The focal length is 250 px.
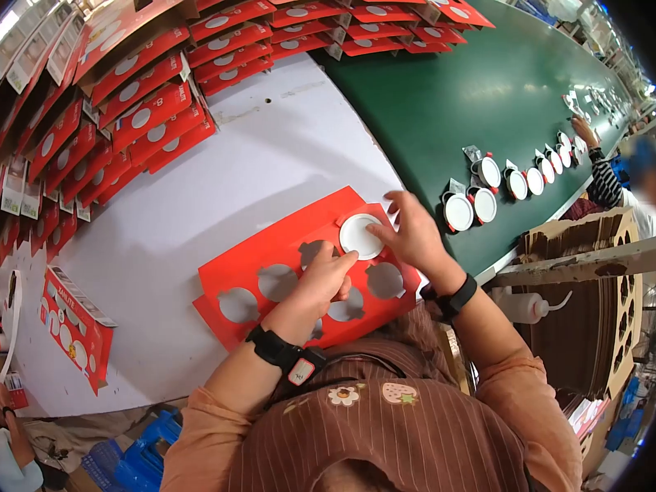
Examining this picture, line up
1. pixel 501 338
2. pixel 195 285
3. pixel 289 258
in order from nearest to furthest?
1. pixel 501 338
2. pixel 289 258
3. pixel 195 285

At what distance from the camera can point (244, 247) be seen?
0.392 metres

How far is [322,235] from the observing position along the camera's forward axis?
0.402m

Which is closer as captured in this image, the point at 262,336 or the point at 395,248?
the point at 262,336

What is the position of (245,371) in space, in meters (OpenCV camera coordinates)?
(-0.101, 0.157, 0.275)

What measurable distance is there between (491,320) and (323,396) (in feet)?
0.818

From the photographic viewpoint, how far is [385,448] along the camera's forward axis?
163 millimetres

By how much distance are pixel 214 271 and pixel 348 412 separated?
29.8 cm

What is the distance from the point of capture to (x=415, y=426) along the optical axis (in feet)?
0.596

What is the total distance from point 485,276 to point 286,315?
0.427 meters

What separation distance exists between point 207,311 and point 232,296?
6.2 centimetres

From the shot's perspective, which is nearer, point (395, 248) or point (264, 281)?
point (395, 248)

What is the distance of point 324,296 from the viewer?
0.327m

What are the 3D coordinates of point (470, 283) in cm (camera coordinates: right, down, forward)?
(21.0, 5.3, 32.5)

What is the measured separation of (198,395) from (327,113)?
1.929 feet

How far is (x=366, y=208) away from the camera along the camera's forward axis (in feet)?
1.389

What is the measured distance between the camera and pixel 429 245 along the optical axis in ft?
1.124

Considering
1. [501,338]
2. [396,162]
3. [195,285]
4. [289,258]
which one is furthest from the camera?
[396,162]

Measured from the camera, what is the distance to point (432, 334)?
48.3cm

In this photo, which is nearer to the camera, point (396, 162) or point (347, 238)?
point (347, 238)

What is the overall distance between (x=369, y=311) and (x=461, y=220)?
266 mm

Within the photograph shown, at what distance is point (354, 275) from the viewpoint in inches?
16.00

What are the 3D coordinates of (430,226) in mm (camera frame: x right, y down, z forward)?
(157, -30, 364)
